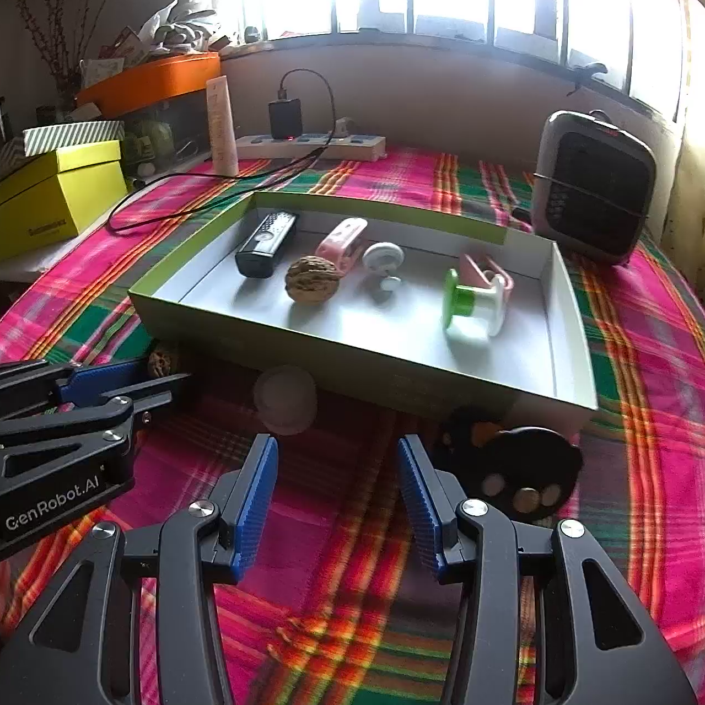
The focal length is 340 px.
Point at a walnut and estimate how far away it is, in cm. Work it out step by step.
Location: (313, 278)
Endpoints: (285, 279), (339, 279)
Size in the image = 339 − 285 = 54 px
Actual size ≈ 3.1 cm
Distance from the camera = focal length × actual size ÷ size in the image = 340 × 3.1 ÷ 54 = 19.5 cm
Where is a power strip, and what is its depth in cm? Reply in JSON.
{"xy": [368, 149], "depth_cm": 39.8}
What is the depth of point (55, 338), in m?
0.200
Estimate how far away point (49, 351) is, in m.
0.190
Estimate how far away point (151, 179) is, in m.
0.450
